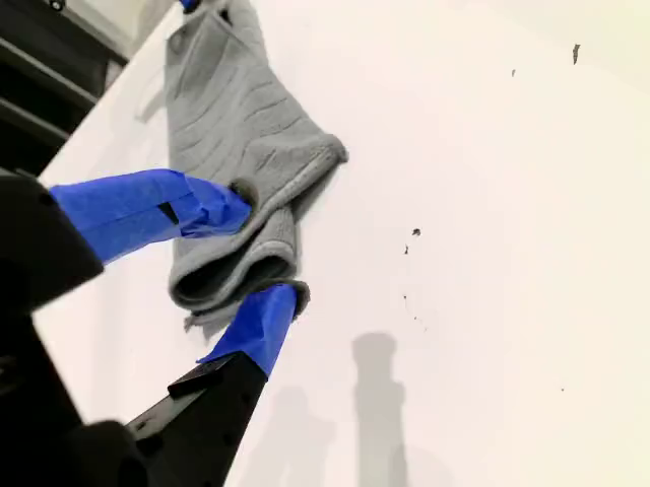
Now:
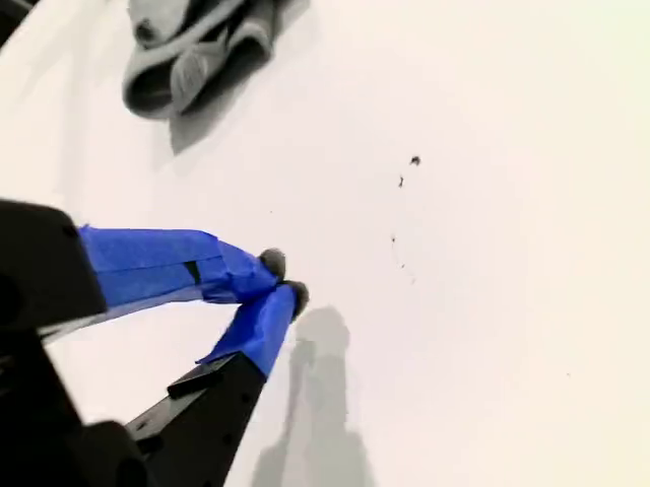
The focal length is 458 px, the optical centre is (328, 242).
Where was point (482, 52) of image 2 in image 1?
[459, 142]
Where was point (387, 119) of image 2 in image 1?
[388, 200]
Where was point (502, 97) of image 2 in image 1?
[479, 174]
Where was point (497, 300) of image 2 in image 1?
[499, 337]
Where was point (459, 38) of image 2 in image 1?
[439, 133]
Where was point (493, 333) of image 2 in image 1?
[500, 366]
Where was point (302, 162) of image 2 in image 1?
[319, 243]
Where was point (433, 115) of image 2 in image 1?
[425, 193]
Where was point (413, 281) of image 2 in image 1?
[427, 331]
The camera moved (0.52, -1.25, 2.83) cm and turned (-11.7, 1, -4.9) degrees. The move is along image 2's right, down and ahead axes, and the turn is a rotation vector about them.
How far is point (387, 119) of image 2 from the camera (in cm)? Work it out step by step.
Same point in image 1: (388, 200)
Lens distortion: small
With the camera's turn undone = (388, 200) rotated by (11.7, -1, 4.9) degrees = (390, 108)
Disparity in y = 108 − 119 = -11 px
Pixels from centre = 108 − 242 = -134 px
Depth = (focal length × move down − pixels from centre × move ahead) / disparity = (458 × (-1.25) − (-134) × 2.83) / (-11) = (-572.5 − (-379.22)) / (-11) = -193.28 / (-11) = 17.6 cm
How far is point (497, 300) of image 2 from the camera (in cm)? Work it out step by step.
Same point in image 1: (499, 337)
Lens distortion: small
With the camera's turn undone = (499, 337) rotated by (11.7, -1, 4.9) degrees = (481, 255)
Disparity in y = 255 − 300 = -45 px
Pixels from centre = 255 − 242 = 13 px
Depth = (focal length × move down − pixels from centre × move ahead) / disparity = (458 × (-1.25) − 13 × 2.83) / (-45) = (-572.5 − 36.79) / (-45) = -609.29 / (-45) = 13.5 cm
